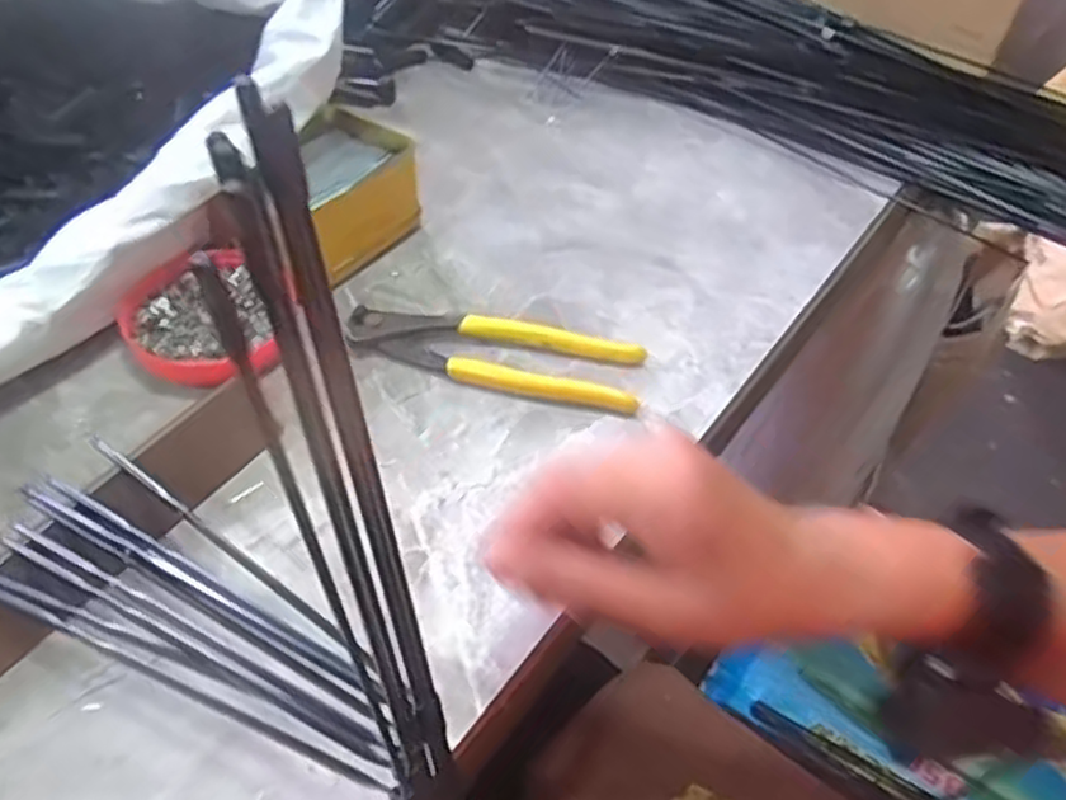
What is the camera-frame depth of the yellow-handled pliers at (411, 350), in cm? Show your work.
Opposite edges: (352, 310), (642, 364)
True size parallel to the image plane ≈ 16.5 cm
Apparent size = sqrt((642 - 352)^2 + (364 - 310)^2) = 295 px
Focal length ≈ 880 px
Depth = focal length * true size / apparent size = 880 * 16.5 / 295 = 49.2 cm
